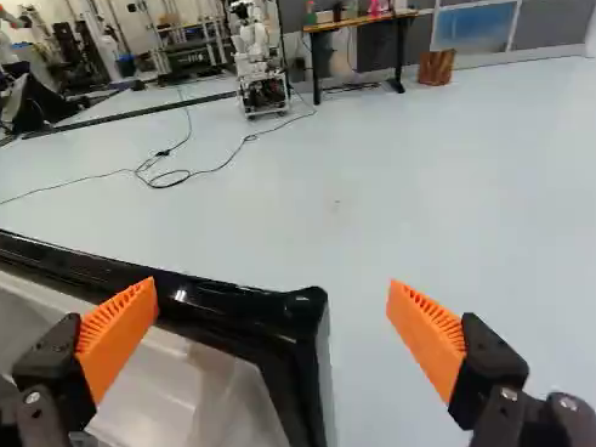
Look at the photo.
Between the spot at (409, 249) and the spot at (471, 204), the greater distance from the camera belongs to the spot at (471, 204).
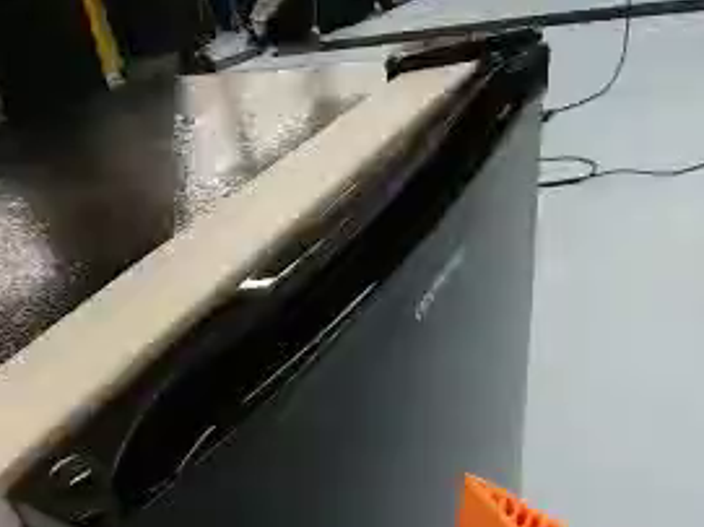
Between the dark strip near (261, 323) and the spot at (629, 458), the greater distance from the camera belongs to the spot at (629, 458).
